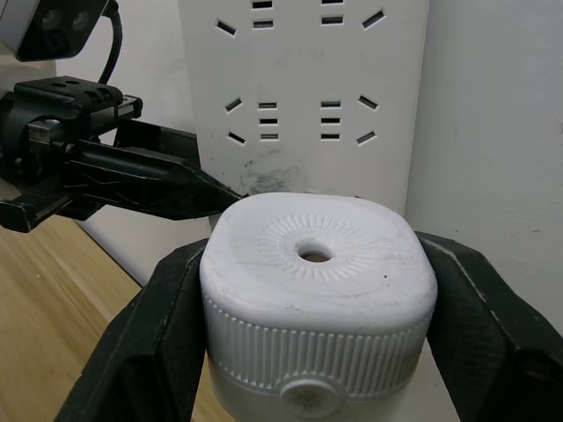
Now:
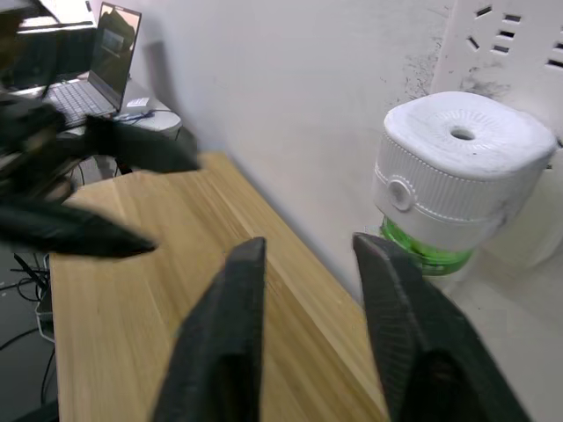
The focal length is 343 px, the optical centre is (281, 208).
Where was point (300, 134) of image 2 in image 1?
hidden
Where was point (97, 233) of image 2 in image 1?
moved
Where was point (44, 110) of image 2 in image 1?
moved
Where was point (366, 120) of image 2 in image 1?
hidden
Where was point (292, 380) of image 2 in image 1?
out of view
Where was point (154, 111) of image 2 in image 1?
out of view
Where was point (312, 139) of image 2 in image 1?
hidden
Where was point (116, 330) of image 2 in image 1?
out of view
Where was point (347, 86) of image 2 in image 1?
hidden
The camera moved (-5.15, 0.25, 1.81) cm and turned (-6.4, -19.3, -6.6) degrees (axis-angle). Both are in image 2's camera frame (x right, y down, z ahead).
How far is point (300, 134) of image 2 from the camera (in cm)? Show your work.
Match in image 1: hidden, so can't triangulate
Estimated depth ≈ 38.4 cm
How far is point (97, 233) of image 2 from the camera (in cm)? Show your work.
Match in image 1: it moved, so can't triangulate
Estimated depth ≈ 13.3 cm
